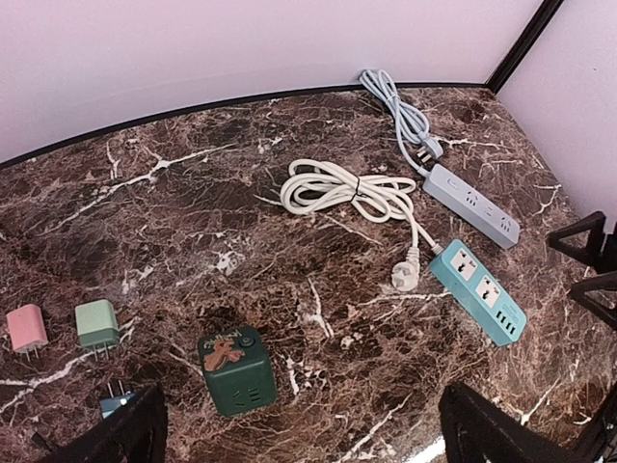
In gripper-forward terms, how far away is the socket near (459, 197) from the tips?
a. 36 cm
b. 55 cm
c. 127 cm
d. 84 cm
a
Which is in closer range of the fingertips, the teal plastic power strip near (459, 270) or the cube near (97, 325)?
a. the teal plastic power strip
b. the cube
b
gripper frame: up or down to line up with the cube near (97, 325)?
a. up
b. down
b
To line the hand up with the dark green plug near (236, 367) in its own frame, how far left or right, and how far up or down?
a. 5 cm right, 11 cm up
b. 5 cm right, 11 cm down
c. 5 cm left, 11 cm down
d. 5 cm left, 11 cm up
c
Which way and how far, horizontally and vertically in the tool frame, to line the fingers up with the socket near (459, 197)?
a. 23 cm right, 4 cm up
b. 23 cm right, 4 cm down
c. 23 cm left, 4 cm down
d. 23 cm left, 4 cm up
b
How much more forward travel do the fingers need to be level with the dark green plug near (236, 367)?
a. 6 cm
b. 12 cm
b
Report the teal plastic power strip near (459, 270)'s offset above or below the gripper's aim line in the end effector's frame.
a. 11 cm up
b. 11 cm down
b
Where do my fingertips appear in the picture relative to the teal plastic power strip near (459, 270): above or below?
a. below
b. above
a
